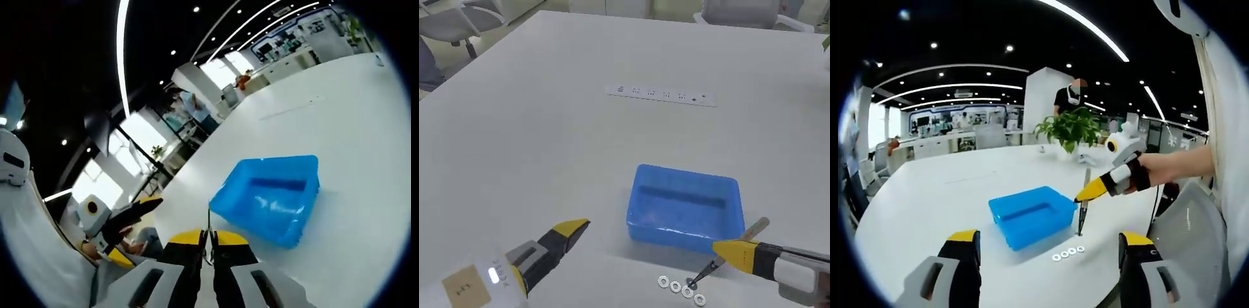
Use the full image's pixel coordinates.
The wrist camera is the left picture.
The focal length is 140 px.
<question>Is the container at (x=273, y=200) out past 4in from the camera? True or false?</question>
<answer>True.</answer>
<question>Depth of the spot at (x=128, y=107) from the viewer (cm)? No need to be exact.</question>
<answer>333cm.</answer>
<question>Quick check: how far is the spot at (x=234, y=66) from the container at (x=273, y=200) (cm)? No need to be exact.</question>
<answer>647cm.</answer>
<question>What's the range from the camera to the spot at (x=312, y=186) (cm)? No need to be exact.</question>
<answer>12cm.</answer>
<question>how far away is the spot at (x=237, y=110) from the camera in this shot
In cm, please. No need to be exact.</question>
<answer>88cm.</answer>
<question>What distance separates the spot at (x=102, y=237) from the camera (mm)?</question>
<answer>158mm.</answer>
